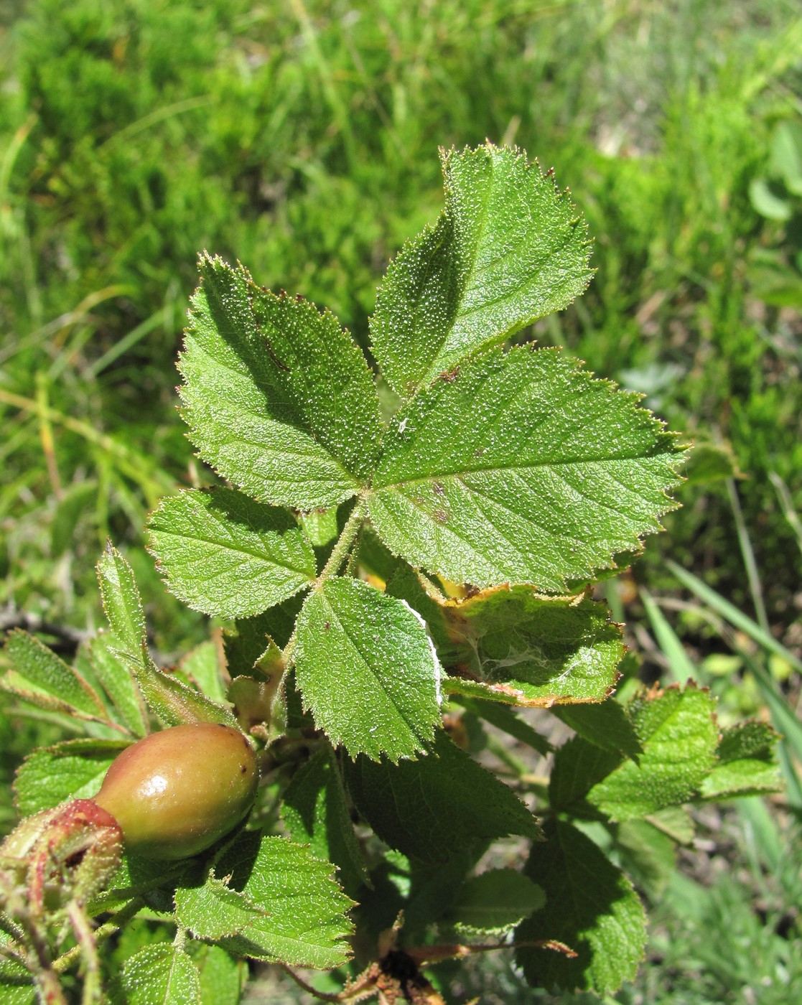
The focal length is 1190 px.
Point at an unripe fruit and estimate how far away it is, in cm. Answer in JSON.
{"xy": [181, 788], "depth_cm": 10.1}
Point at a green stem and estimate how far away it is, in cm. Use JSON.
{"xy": [334, 564], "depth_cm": 11.5}
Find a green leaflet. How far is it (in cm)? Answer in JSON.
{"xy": [520, 474], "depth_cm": 10.9}
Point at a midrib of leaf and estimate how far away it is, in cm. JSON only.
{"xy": [518, 469], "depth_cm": 10.9}
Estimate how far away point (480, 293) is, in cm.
11.5
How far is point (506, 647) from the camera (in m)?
0.11
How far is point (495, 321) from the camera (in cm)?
11.4
